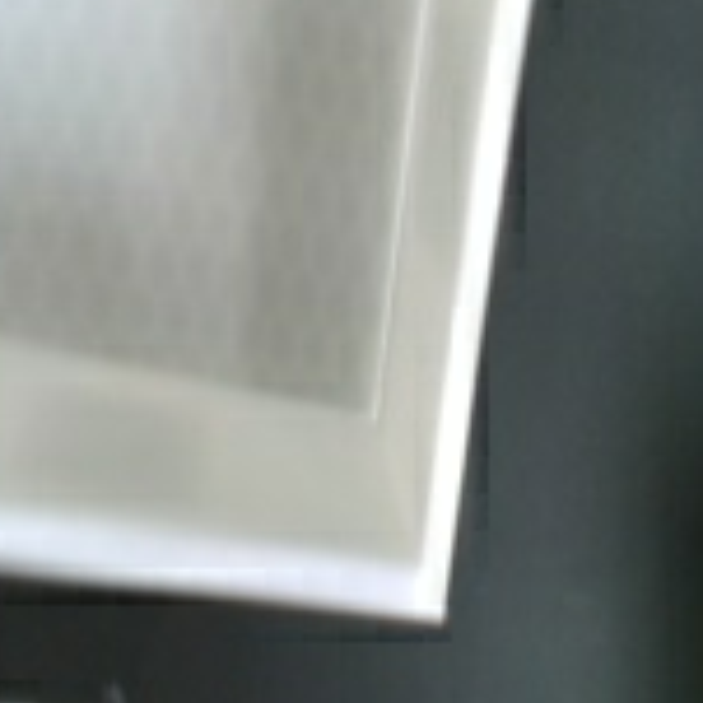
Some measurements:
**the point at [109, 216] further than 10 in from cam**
No

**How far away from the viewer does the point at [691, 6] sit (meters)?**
0.152 m

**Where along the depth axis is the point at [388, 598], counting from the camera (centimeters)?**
11.2 cm

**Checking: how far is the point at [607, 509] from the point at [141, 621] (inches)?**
4.1 in

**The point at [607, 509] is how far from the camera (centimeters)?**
16.7 cm

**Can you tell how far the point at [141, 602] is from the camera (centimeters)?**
15.2 cm

